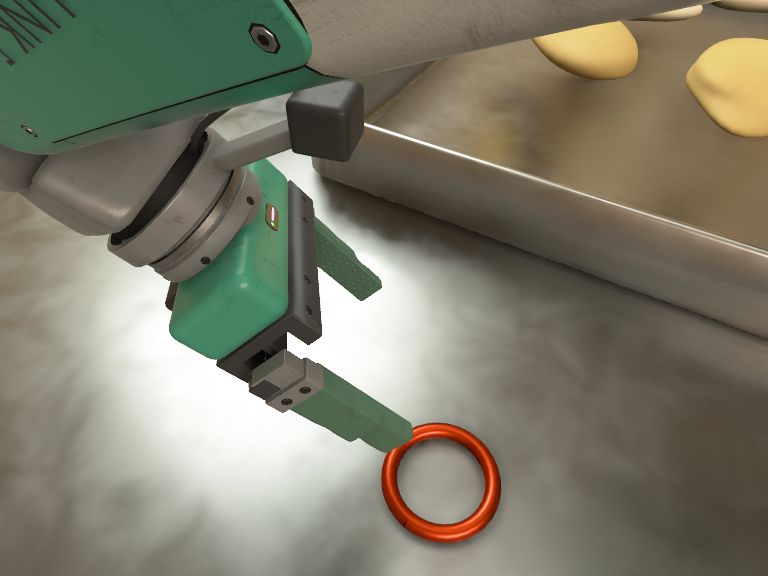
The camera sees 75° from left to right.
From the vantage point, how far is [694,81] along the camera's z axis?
555mm

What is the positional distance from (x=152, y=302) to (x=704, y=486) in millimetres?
494

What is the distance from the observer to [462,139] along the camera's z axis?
676 mm

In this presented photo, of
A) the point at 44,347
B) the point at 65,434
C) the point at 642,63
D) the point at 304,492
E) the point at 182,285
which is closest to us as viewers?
the point at 182,285

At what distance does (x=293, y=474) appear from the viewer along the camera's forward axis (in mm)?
377

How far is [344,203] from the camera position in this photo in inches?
23.40

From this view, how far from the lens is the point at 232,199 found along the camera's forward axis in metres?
0.215

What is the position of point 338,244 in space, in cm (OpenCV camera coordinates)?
(-3.0, -2.8, 33.0)

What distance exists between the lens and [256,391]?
8.47 inches

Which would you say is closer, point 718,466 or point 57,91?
point 57,91

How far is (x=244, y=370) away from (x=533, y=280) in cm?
36.1

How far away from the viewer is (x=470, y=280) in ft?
1.681

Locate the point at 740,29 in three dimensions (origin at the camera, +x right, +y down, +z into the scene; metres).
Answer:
(0.663, -0.481, 0.939)

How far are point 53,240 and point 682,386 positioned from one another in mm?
638

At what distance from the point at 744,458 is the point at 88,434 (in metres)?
0.510

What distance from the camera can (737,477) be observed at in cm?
37.9

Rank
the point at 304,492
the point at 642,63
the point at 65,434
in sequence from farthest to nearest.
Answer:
the point at 642,63, the point at 65,434, the point at 304,492

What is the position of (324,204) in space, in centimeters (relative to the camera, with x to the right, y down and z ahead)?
(-7.0, -9.8, 59.3)

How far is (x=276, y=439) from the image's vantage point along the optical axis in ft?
1.298

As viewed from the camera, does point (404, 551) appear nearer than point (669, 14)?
Yes

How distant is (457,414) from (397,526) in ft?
0.328

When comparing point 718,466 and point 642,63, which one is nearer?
point 718,466

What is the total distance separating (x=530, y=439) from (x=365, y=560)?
0.506ft
